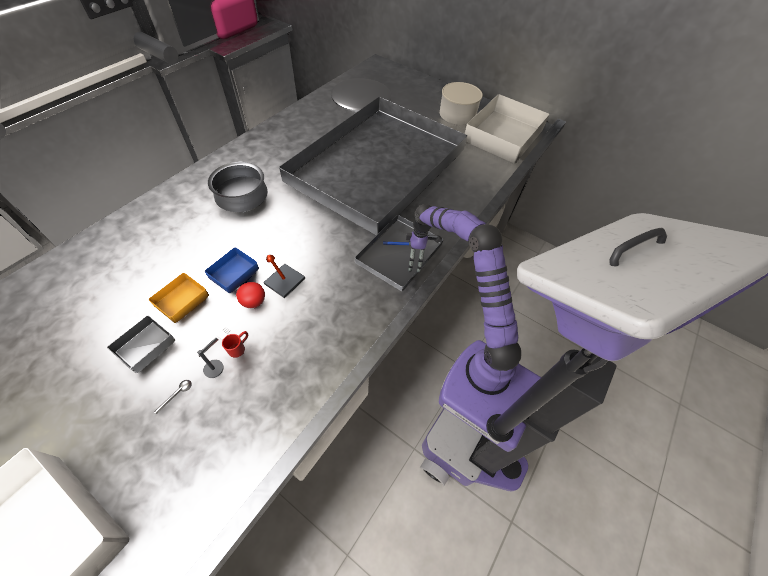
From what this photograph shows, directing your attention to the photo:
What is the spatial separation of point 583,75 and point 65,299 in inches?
109.90

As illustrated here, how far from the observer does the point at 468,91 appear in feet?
7.53

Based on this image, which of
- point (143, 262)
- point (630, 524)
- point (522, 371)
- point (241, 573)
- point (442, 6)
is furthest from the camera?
point (442, 6)

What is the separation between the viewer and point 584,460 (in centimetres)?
213.5

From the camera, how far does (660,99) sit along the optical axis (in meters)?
2.02

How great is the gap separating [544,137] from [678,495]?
83.97 inches

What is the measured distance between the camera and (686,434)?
88.40 inches

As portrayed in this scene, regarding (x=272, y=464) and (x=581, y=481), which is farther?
(x=581, y=481)

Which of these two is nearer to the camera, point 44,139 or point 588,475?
point 588,475

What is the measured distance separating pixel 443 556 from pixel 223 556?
1.24 m

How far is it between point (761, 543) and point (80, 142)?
457.2 centimetres

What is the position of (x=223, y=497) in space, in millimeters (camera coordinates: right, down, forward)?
(-490, 640, 1154)

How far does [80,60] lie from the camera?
2.33m

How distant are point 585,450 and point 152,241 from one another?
2519 millimetres

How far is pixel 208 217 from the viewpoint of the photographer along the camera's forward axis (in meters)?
1.80

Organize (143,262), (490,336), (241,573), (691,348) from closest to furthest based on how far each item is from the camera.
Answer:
(490,336), (143,262), (241,573), (691,348)

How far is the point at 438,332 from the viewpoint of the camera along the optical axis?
8.367 feet

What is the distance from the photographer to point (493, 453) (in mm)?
1641

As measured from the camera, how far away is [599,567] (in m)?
1.86

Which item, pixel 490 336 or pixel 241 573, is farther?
pixel 241 573

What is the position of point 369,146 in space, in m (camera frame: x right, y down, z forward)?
(-0.083, -0.810, 2.162)

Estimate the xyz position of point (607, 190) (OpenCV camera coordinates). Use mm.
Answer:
(1480, -646, 2502)

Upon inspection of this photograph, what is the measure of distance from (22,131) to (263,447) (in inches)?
98.31
